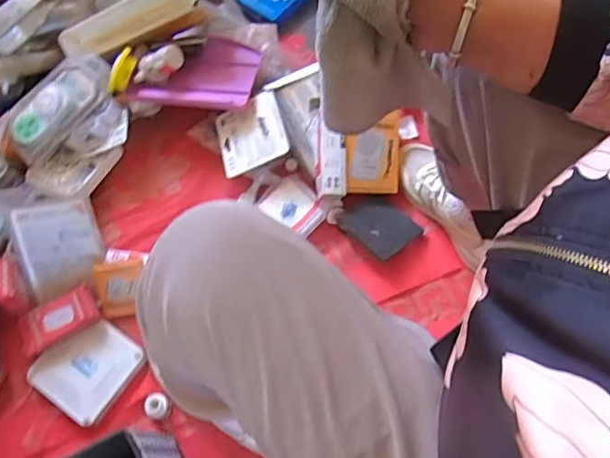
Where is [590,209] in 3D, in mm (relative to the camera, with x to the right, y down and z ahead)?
(132, -9, 257)

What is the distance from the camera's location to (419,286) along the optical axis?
2.721 feet

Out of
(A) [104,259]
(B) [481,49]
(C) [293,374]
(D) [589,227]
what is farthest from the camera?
(A) [104,259]

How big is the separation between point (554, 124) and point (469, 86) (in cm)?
7.5

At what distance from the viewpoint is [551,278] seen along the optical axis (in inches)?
9.97

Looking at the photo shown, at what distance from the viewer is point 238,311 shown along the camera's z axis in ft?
1.12

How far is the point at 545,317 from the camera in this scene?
0.795ft

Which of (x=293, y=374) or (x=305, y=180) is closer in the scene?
(x=293, y=374)

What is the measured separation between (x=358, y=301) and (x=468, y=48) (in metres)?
0.19

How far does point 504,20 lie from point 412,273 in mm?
510

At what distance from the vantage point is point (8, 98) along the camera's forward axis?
933 millimetres

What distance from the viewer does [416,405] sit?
0.34 meters

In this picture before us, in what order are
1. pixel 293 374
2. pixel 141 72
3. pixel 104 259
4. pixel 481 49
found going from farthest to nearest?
pixel 141 72 → pixel 104 259 → pixel 481 49 → pixel 293 374

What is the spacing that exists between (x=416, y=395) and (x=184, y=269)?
16.7cm

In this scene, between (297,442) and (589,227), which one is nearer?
(589,227)

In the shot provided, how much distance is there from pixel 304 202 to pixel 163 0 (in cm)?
40.0

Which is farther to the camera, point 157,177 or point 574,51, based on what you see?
point 157,177

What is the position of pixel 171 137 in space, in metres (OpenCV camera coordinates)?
(-0.229, -0.158, 0.929)

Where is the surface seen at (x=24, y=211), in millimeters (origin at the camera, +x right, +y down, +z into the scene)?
(-401, -25, 763)

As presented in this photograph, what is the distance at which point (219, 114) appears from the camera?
2.962 ft

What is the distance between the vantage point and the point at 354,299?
0.37m

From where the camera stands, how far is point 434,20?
0.38 m

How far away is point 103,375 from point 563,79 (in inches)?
26.71
